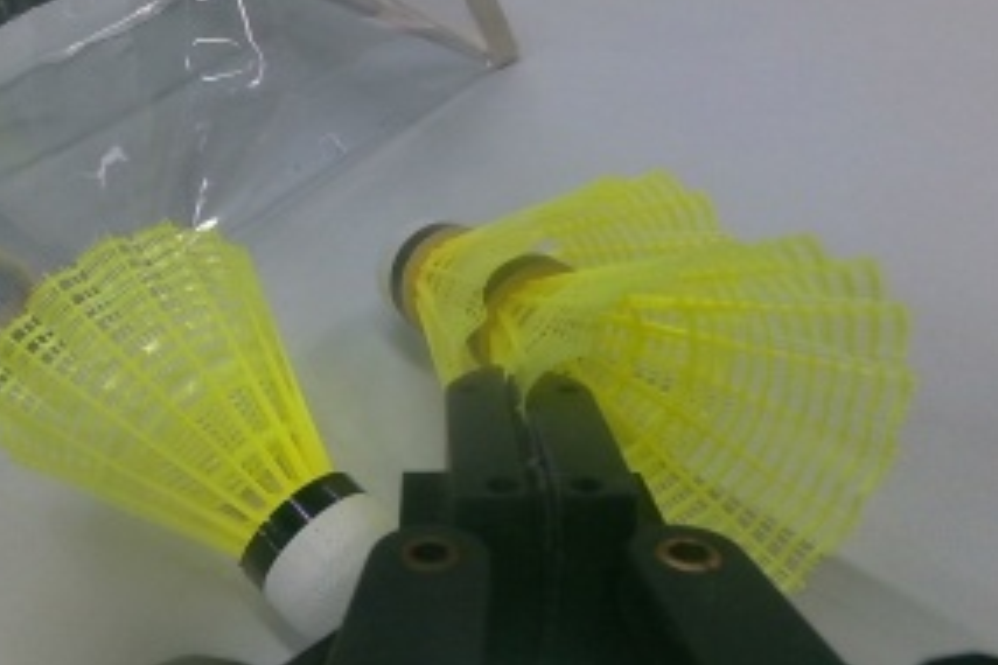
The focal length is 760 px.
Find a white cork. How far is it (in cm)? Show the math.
Position in the image: (327, 544)
Opposite edges: (284, 613), (386, 511)
Span in pixels = √((386 − 284)² + (613 − 511)²) = 144 px
True span ≈ 2.5 cm
Depth = focal length × true span / span in pixels = 760 × 2.5 / 144 = 13.2 cm
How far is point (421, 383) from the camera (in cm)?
18.1
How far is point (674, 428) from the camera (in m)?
0.14
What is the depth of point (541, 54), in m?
0.27
